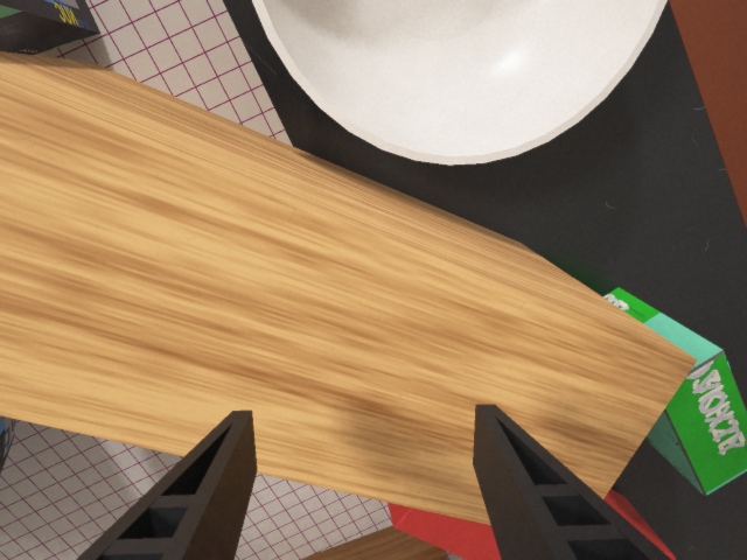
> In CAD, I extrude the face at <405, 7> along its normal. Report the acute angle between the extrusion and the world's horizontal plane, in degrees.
90°.
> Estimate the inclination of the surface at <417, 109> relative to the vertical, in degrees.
40°.
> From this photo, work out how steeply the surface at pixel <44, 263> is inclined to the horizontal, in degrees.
0°.
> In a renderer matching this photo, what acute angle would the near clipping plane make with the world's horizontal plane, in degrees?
23°.
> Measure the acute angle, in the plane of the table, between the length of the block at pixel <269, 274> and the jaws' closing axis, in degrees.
25°.
